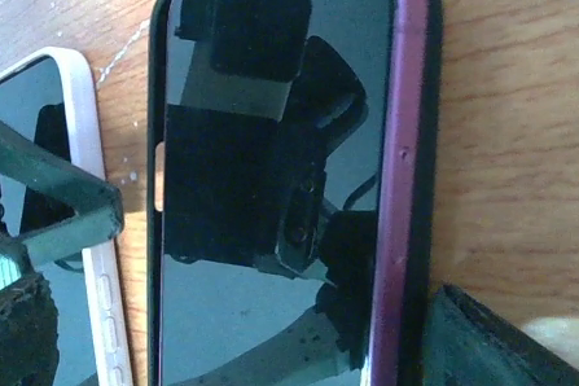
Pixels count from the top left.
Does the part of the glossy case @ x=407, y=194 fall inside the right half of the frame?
yes

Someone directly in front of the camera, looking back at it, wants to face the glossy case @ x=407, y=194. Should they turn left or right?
left

